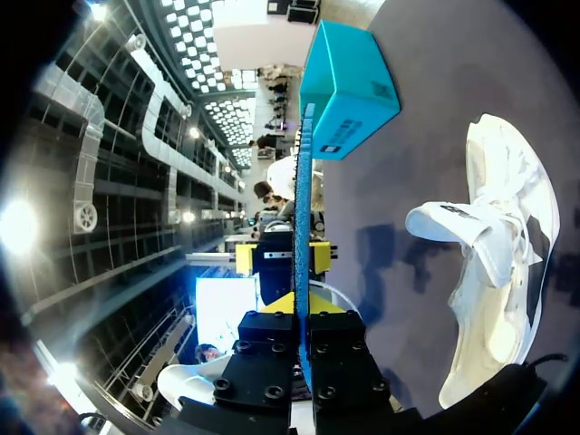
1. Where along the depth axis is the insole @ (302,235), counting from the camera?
94 mm.
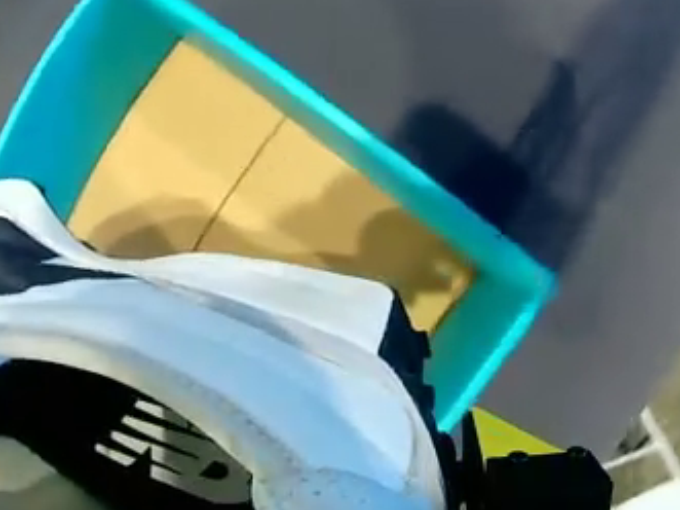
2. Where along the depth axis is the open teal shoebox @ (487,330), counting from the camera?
250 mm.
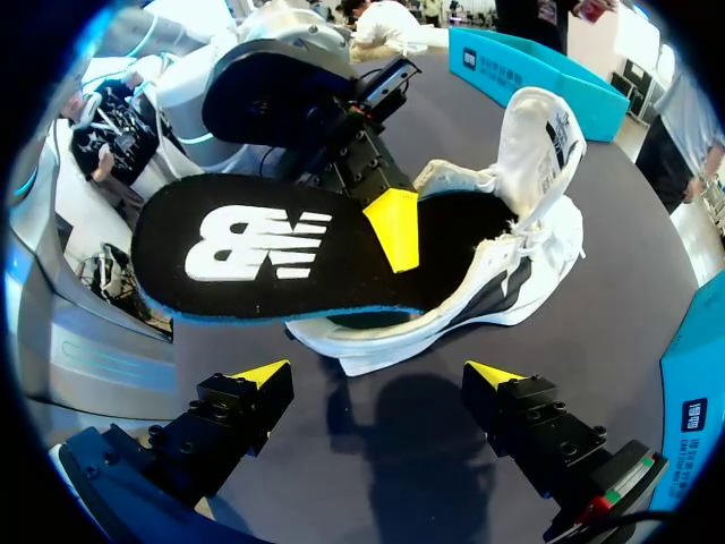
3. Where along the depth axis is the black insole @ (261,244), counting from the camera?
74 mm.
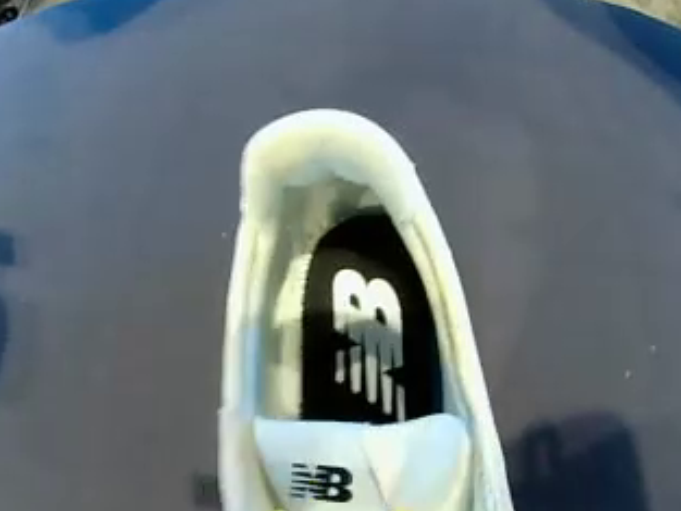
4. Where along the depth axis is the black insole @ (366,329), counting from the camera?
168 mm.
